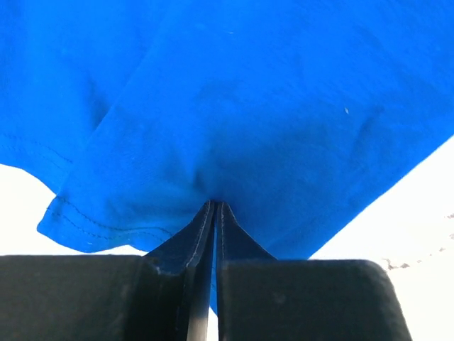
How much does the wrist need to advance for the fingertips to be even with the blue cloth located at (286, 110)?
0.6 in
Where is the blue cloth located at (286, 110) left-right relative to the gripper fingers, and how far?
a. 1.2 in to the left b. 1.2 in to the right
b.
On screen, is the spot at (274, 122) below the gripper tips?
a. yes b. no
b.
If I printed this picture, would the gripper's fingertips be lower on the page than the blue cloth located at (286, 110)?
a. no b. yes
b.
